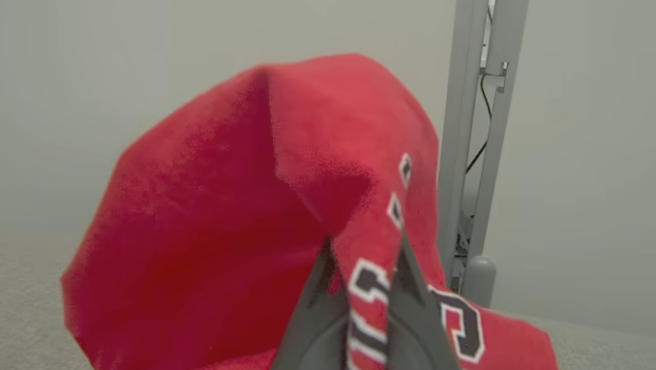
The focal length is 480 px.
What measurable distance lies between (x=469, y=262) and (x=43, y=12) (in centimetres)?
64.8

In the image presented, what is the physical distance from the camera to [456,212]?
2.000 feet

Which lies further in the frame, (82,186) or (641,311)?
(82,186)

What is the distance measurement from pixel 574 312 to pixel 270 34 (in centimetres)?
52.8

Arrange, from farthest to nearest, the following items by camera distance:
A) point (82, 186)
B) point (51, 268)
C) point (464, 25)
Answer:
1. point (82, 186)
2. point (464, 25)
3. point (51, 268)

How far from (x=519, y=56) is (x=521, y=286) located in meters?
0.303

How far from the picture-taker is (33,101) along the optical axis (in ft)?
2.290

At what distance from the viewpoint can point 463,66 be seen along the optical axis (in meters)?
0.531

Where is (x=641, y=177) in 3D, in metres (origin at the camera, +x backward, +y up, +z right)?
(-0.517, 0.008, 0.354)

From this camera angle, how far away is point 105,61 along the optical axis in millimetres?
643

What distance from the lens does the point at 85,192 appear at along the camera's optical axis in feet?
2.437

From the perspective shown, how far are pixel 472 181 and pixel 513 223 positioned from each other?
0.248 feet

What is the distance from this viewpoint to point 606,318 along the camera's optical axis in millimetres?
599

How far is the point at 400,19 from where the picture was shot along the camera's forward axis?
20.75 inches

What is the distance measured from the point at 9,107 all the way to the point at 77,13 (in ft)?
0.660

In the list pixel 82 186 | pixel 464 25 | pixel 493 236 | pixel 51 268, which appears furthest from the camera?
pixel 82 186

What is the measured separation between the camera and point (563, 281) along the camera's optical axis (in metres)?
0.600

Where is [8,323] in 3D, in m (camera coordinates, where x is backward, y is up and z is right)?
(-0.333, -0.095, -0.218)

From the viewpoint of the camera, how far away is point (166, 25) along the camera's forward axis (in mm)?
603

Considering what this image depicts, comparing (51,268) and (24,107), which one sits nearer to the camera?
(51,268)

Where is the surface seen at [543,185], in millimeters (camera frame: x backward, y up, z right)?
(-558, -1, 258)

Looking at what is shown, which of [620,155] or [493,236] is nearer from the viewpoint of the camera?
[620,155]

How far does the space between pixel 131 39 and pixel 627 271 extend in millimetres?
689
